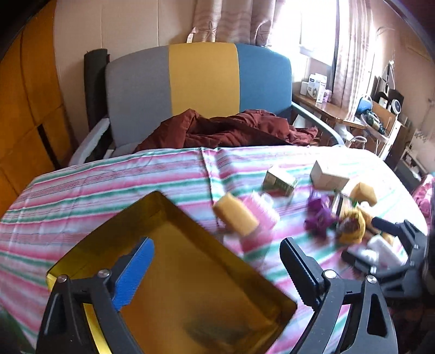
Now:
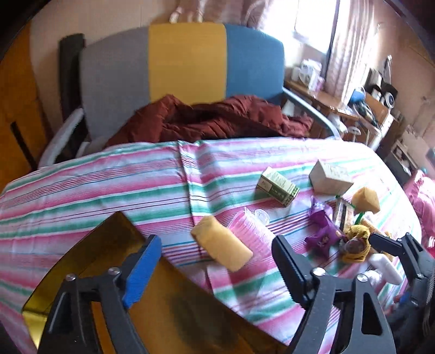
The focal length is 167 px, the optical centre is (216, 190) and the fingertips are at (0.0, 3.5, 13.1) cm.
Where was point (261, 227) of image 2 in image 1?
[267, 206]
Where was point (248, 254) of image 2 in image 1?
[255, 223]
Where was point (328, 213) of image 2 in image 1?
[325, 201]
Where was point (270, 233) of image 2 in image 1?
[274, 212]
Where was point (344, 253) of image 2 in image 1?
[340, 234]
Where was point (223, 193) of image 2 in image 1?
[238, 185]
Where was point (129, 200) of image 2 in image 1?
[161, 189]
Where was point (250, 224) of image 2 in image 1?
[257, 201]
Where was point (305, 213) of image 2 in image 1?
[305, 202]
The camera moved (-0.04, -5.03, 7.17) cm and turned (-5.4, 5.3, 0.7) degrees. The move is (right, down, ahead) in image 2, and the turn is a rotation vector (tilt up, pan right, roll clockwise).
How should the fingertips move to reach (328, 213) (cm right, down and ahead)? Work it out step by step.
Match in image 1: (325, 201)
Lens distortion: too large to triangulate
Depth by eye ≈ 24.6 cm
Right of the camera ≈ 20.0 cm
Down from the camera ≈ 4.1 cm
From the fingertips = (right, down, depth) - fingertips = (20.0, 4.1, 24.6) - (0.0, 3.5, 13.1) = (20.0, 0.6, 11.5) cm
Would closing now pinch that exact spot? no
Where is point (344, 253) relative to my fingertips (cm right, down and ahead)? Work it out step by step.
Match in image 1: (340, 234)
Lens distortion: too large to triangulate
Depth by eye ≈ 20.9 cm
Right of the camera ≈ 22.0 cm
Down from the camera ≈ 10.8 cm
From the fingertips = (right, down, depth) - fingertips = (22.0, 10.8, 20.9) - (0.0, 3.5, 13.1) = (22.0, 7.3, 7.8) cm
Would closing now pinch that exact spot? no
